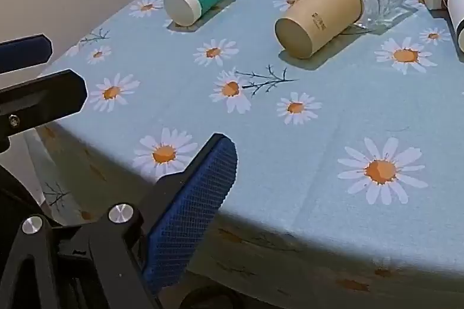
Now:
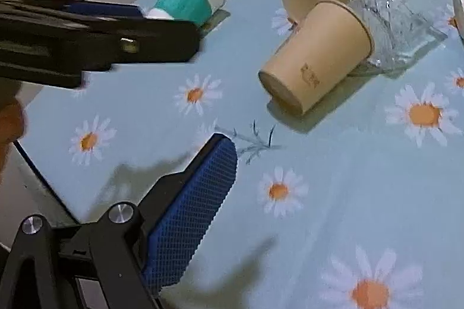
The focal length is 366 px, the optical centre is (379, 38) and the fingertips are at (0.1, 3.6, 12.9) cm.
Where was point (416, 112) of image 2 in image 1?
[399, 54]
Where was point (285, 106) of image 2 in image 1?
[295, 53]
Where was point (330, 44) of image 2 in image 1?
[332, 1]
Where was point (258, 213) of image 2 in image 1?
[279, 124]
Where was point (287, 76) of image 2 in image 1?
[302, 20]
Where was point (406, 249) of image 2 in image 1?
[405, 139]
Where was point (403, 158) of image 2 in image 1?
[393, 83]
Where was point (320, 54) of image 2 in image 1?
[326, 8]
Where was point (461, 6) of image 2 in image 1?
out of view
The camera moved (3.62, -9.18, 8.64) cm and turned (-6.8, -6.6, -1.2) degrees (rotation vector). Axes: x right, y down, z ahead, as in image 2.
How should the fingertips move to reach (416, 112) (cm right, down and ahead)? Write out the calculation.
Same point in image 1: (399, 54)
Lens distortion: small
Without the rotation = (399, 54) rotated by (6.8, 6.6, 1.2) degrees = (442, 11)
Disparity in y = 11 - 112 = -101 px
Pixels from centre = 11 - 38 = -27 px
Depth = (focal length * move down - pixels from centre * move ahead) / disparity = (366 * (-9.18) - (-27) * 8.64) / (-101) = (-3359.88 - (-233.28)) / (-101) = -3126.6 / (-101) = 31.0 cm
Right of the camera = (x - centre x) * depth / focal length = (416 - 379) * 31.0 / 366 = 3.1 cm
Down from the camera = (y - centre y) * depth / focal length = (112 - 38) * 31.0 / 366 = 6.3 cm
Offset = (right, down, depth) - fingertips = (3.1, 6.3, 31.0) - (0.1, 3.6, 12.9) = (3.0, 2.7, 18.1) cm
Between the fingers? no
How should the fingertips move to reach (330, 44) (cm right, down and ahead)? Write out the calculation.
Same point in image 1: (332, 1)
Lens distortion: small
Without the rotation = (332, 1) rotated by (6.8, 6.6, 1.2) degrees = (375, -44)
Disparity in y = -44 - 44 = -88 px
Pixels from centre = -44 - 38 = -82 px
Depth = (focal length * move down - pixels from centre * move ahead) / disparity = (366 * (-9.18) - (-82) * 8.64) / (-88) = (-3359.88 - (-708.48)) / (-88) = -2651.4 / (-88) = 30.1 cm
Right of the camera = (x - centre x) * depth / focal length = (330 - 379) * 30.1 / 366 = -4.0 cm
Down from the camera = (y - centre y) * depth / focal length = (44 - 38) * 30.1 / 366 = 0.5 cm
Offset = (right, down, depth) - fingertips = (-4.0, 0.5, 30.1) - (0.1, 3.6, 12.9) = (-4.1, -3.1, 17.2) cm
Between the fingers? no
